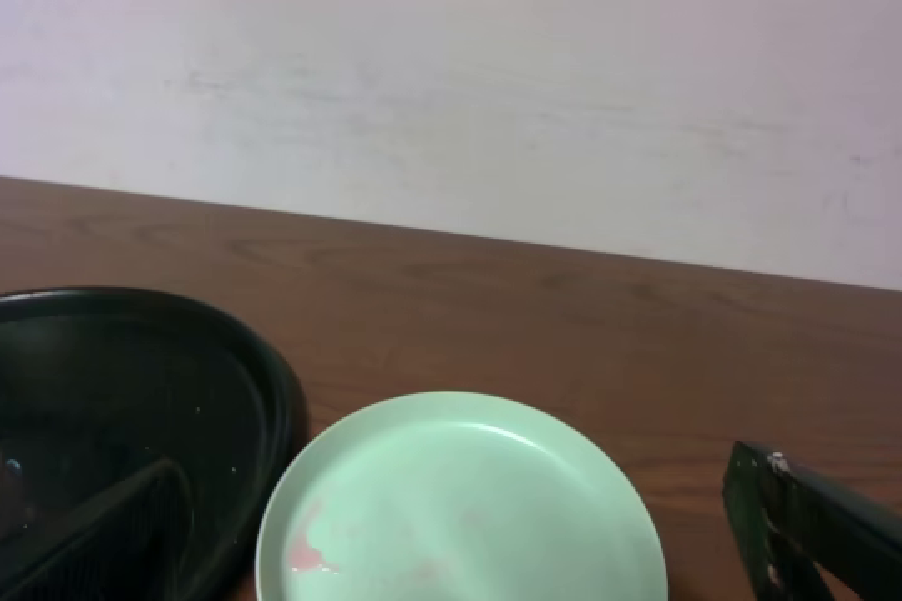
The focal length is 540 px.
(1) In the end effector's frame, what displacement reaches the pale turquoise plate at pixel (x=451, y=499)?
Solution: right 0.5 centimeters, down 14.8 centimeters and forward 14.8 centimeters
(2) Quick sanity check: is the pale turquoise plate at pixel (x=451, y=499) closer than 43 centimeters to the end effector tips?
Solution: yes
